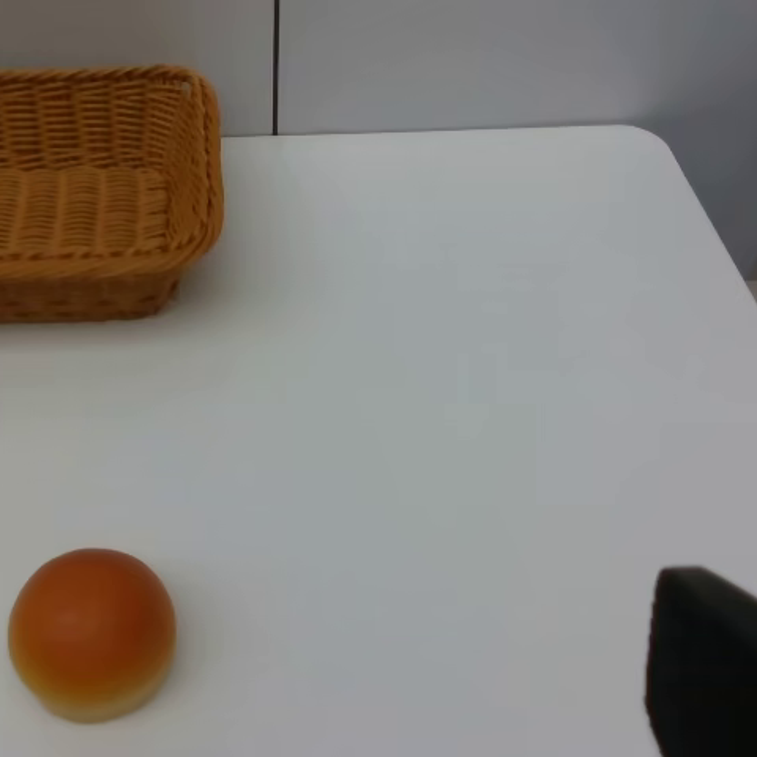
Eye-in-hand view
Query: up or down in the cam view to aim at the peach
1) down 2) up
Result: 1) down
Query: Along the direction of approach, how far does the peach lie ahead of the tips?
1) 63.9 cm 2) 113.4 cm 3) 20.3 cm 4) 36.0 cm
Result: 3) 20.3 cm
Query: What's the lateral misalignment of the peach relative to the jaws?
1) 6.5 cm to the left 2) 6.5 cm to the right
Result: 1) 6.5 cm to the left
